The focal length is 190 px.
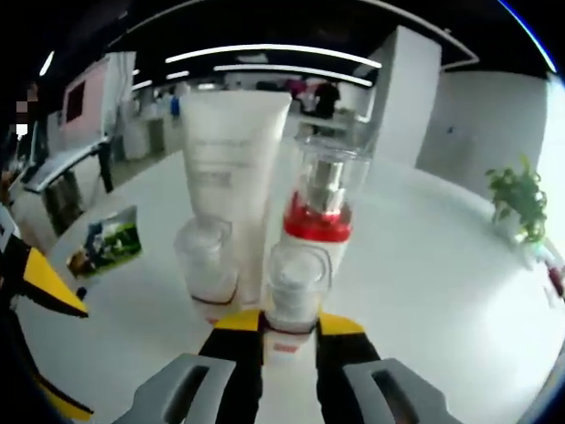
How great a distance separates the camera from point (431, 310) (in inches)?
6.88

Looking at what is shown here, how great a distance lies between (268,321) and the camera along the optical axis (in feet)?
0.29

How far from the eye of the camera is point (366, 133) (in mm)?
1891

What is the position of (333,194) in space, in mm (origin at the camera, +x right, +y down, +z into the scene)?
(25, -9, 92)

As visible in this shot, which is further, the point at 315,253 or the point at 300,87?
the point at 300,87

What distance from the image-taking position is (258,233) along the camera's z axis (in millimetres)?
114

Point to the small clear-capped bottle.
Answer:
(296, 289)

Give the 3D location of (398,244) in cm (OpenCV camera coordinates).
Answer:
(20.0, 5.4, 29.1)

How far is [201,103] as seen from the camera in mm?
82

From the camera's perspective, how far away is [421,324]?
0.16m

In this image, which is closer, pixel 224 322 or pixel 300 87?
pixel 224 322

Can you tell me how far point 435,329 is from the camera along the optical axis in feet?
0.49

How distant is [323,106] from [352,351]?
407.8 cm

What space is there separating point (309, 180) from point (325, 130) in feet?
9.64

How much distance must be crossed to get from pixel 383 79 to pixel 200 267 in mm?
3174

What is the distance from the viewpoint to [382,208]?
39.8 cm

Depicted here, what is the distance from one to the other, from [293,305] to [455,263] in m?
0.38

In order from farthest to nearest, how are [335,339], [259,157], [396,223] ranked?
[396,223] > [259,157] > [335,339]
